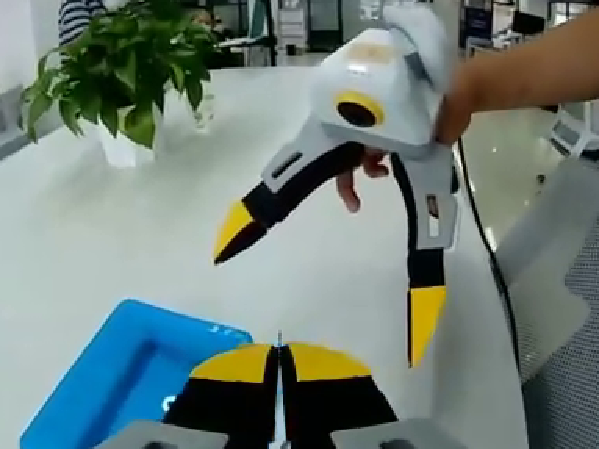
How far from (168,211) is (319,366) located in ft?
1.384

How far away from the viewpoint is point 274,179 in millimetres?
232

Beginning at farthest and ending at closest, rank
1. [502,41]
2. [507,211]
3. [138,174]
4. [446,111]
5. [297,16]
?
[297,16]
[502,41]
[507,211]
[138,174]
[446,111]

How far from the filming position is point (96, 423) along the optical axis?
0.194m

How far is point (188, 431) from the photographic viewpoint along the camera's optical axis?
5.7 centimetres

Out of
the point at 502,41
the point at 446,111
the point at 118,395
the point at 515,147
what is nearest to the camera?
the point at 446,111

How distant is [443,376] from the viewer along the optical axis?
0.802 feet

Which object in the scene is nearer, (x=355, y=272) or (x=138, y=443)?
(x=138, y=443)

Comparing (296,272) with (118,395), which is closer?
(118,395)

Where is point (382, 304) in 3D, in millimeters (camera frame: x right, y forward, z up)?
(83, 318, -80)

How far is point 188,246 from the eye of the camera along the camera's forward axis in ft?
1.301

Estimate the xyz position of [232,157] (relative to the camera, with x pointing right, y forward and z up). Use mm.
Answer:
(-129, 617, 129)

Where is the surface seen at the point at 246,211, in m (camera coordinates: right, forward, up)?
(-0.038, 0.237, 0.009)

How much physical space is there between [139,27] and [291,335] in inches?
21.43

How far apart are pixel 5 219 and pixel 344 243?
60.1cm

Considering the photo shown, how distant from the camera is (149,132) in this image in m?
0.496

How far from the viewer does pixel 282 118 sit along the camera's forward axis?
0.811 meters

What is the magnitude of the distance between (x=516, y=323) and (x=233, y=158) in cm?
53.8

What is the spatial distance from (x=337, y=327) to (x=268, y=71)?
56.88 inches

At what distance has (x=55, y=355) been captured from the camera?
0.244m

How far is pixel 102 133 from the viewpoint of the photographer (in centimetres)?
56.0

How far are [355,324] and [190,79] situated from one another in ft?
1.583

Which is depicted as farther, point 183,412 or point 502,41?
point 502,41
